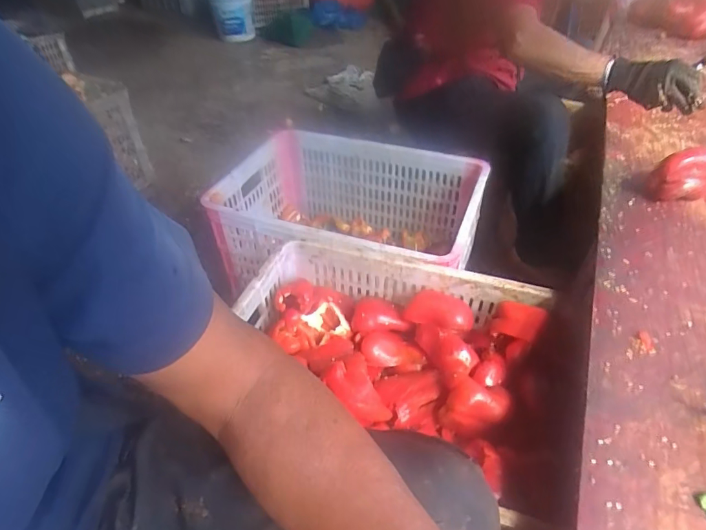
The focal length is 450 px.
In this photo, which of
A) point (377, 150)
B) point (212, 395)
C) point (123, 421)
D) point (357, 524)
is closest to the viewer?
point (357, 524)

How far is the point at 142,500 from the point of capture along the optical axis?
354 millimetres

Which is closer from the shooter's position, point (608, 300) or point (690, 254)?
point (608, 300)

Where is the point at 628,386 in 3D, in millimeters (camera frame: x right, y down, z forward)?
(305, 134, 496)

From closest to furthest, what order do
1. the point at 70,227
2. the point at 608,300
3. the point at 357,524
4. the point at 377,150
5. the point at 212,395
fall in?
the point at 70,227 < the point at 357,524 < the point at 212,395 < the point at 608,300 < the point at 377,150

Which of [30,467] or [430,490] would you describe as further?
[430,490]

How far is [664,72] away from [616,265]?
386mm

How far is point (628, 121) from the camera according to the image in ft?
3.21

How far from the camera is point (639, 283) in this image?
60.9 centimetres

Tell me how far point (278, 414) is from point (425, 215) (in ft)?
2.82

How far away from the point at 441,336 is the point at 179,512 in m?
0.43

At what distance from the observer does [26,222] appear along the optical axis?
19.3cm

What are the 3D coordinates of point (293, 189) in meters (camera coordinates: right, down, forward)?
(-0.166, -0.209, 1.241)

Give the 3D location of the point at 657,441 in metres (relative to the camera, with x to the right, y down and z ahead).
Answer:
(0.305, 0.177, 0.449)

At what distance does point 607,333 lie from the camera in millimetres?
548

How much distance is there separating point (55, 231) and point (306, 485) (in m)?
0.20

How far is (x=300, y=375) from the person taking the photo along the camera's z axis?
325 mm

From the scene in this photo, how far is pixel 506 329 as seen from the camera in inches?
26.52

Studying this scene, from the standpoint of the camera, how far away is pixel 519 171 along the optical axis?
3.225 feet

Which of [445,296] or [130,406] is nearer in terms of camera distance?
[130,406]

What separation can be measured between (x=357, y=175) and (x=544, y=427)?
0.70 m

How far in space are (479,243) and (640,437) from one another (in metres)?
0.79

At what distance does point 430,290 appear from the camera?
29.01 inches
